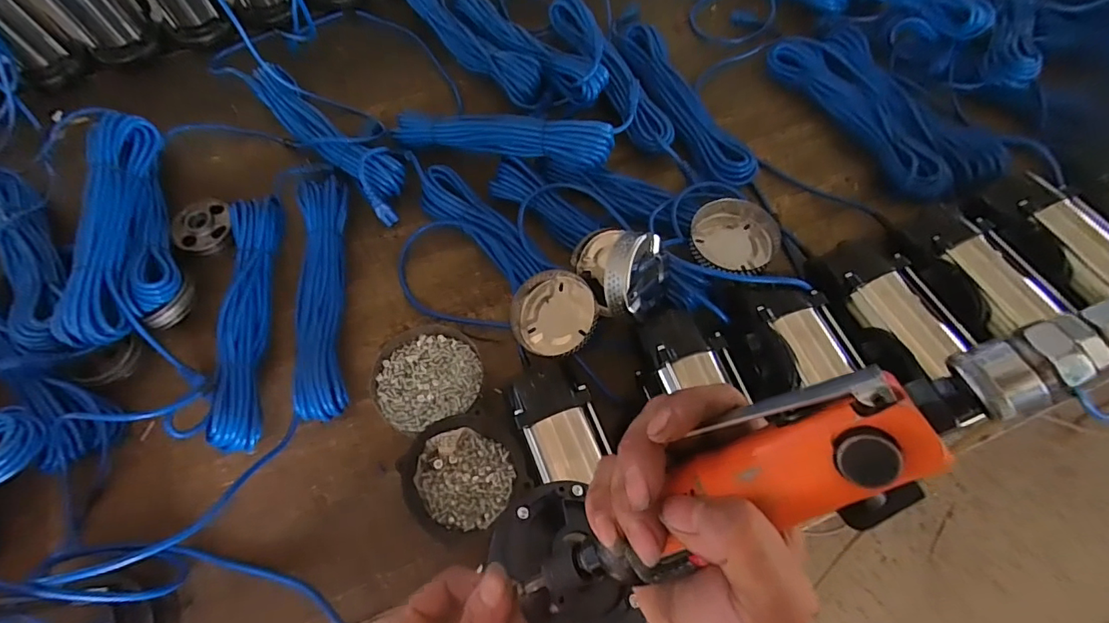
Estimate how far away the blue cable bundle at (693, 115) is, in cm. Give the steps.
Edge pixels: (622, 27), (745, 185)
Actual span ~ 31.2 cm
Span in the image = sqrt((745 - 622)**2 + (185 - 27)**2) = 200 px
Focal length ~ 500 px
Distance from the camera = focal length * actual span / span in the image = 500 * 31.2 / 200 = 78.0 cm
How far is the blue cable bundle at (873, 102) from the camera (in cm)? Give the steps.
Edge pixels: (783, 38), (976, 185)
Actual span ~ 37.3 cm
Span in the image = sqrt((976 - 783)**2 + (185 - 38)**2) = 243 px
Distance from the camera = focal length * actual span / span in the image = 500 * 37.3 / 243 = 76.7 cm
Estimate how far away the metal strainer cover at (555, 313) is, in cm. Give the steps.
Edge pixels: (510, 313), (599, 313)
Actual span ~ 11.0 cm
Span in the image = 599 - 510 = 89 px
Distance from the camera = focal length * actual span / span in the image = 500 * 11.0 / 89 = 61.8 cm
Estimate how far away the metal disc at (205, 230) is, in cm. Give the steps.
Edge pixels: (171, 226), (231, 226)
Actual span ~ 8.6 cm
Span in the image = 231 - 171 = 60 px
Distance from the camera = focal length * actual span / span in the image = 500 * 8.6 / 60 = 71.7 cm
